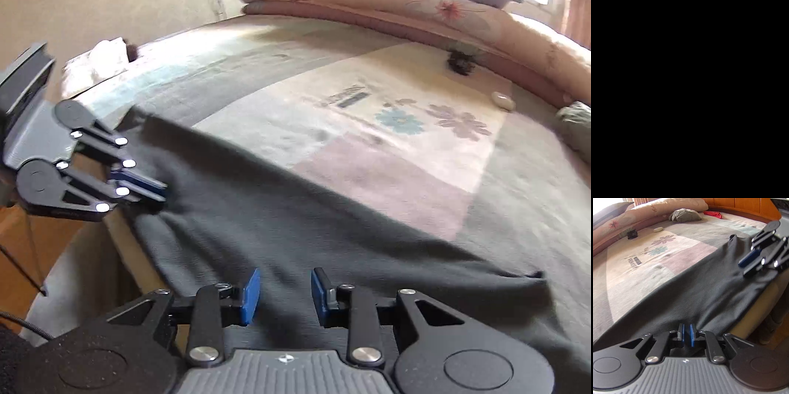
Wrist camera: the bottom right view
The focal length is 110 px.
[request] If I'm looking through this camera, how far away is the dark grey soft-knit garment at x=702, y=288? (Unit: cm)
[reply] ~20.5 centimetres
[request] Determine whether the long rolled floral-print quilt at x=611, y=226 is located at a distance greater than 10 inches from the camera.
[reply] yes
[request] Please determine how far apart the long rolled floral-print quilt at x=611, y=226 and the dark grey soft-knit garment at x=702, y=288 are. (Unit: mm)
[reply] ~807 millimetres
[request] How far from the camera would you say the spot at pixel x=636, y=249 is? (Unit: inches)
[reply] ~16.6 inches
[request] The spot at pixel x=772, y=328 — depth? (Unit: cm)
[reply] ~47.2 centimetres
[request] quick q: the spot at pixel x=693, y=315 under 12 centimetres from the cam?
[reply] no
